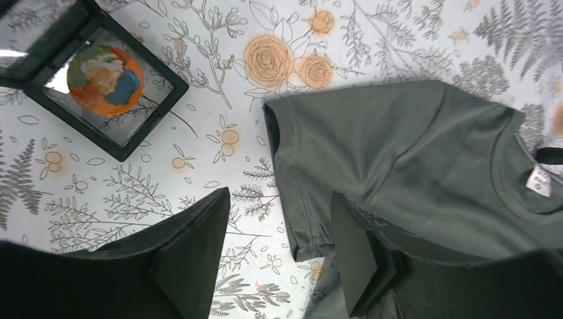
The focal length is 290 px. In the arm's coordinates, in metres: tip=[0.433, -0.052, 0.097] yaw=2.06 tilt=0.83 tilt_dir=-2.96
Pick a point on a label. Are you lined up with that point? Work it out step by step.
Label: at (538, 184)
Where the gripper would land if it went straight down: (247, 177)
Gap right in the picture ≈ 0.337 m
Gap up in the picture ≈ -0.022 m
Picture right, in the arm's axes = (cos(yaw), sin(yaw)) = (cos(2.06), sin(2.06)) = (-0.470, 0.883)
Picture up, in the arm's axes = (-sin(yaw), cos(yaw)) = (-0.883, -0.470)
Move = gap right × picture right + gap up × picture up = 0.337 × (-0.470, 0.883) + (-0.022) × (-0.883, -0.470) = (-0.139, 0.308) m
New position = tip + move = (0.433, -0.052) + (-0.139, 0.308) = (0.294, 0.256) m
Length of the move = √((-0.139)² + 0.308²) = 0.338 m
Lined up (within 0.02 m)? 0.338 ≥ 0.02, so no
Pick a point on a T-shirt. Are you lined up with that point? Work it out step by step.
T-shirt: at (409, 145)
Where the gripper would land if it went straight down: (247, 177)
Gap right in the picture ≈ 0.150 m
Gap up in the picture ≈ 0.023 m
Picture right, in the arm's axes = (cos(yaw), sin(yaw)) = (cos(2.06), sin(2.06)) = (-0.470, 0.883)
Picture up, in the arm's axes = (-sin(yaw), cos(yaw)) = (-0.883, -0.470)
Move = gap right × picture right + gap up × picture up = 0.150 × (-0.470, 0.883) + 0.023 × (-0.883, -0.470) = (-0.091, 0.122) m
New position = tip + move = (0.433, -0.052) + (-0.091, 0.122) = (0.342, 0.070) m
Length of the move = √((-0.091)² + 0.122²) = 0.152 m
Lined up (within 0.02 m)? 0.152 ≥ 0.02, so no
